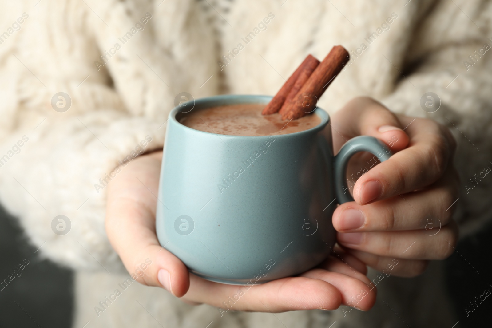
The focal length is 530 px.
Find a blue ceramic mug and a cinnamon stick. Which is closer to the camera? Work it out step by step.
Blue ceramic mug: pixel (250, 197), depth: about 24.6 cm
Cinnamon stick: pixel (316, 84), depth: about 28.5 cm
Depths: 24.6 < 28.5
Closer to the camera: blue ceramic mug
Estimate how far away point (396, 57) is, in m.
0.391
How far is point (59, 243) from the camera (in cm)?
35.8
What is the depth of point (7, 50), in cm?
38.9
